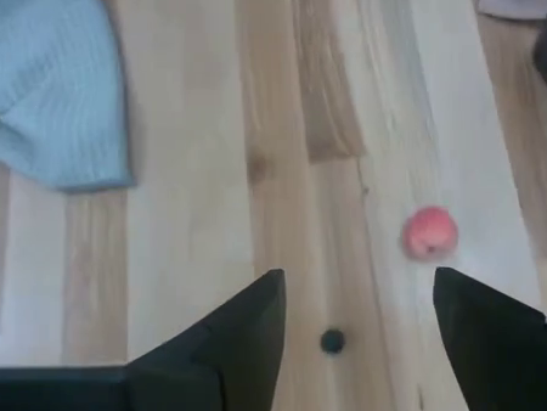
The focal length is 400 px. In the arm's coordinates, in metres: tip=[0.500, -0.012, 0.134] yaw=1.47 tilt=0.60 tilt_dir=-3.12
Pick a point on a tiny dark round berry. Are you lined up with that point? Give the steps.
Tiny dark round berry: at (332, 342)
Going straight down, the gripper lands at: (361, 299)
Offset right in the image ~ -0.018 m
Offset up in the image ~ -0.025 m
Image right, in the arm's axes = (cos(yaw), sin(yaw)) = (cos(1.47), sin(1.47)) = (0.101, 0.995)
Image up, in the arm's axes = (-sin(yaw), cos(yaw)) = (-0.995, 0.101)
Move = offset right * image right + offset up * image up = -0.018 * (0.101, 0.995) + (-0.025) * (-0.995, 0.101) = (0.023, -0.020) m
Goal = tip + move = (0.500, -0.012) + (0.023, -0.020) = (0.523, -0.032) m
Distance to move = sqrt(0.023**2 + (-0.020)**2) = 0.030 m
Lined up (within 0.02 m)? 0.030 >= 0.02, so no
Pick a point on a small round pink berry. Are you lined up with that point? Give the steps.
Small round pink berry: at (430, 232)
Going straight down, the gripper lands at: (361, 299)
Offset right in the image ~ 0.041 m
Offset up in the image ~ 0.037 m
Image right, in the arm's axes = (cos(yaw), sin(yaw)) = (cos(1.47), sin(1.47)) = (0.101, 0.995)
Image up, in the arm's axes = (-sin(yaw), cos(yaw)) = (-0.995, 0.101)
Move = offset right * image right + offset up * image up = 0.041 * (0.101, 0.995) + 0.037 * (-0.995, 0.101) = (-0.033, 0.045) m
Goal = tip + move = (0.500, -0.012) + (-0.033, 0.045) = (0.467, 0.033) m
Distance to move = sqrt((-0.033)**2 + 0.045**2) = 0.056 m
Lined up (within 0.02 m)? 0.056 >= 0.02, so no
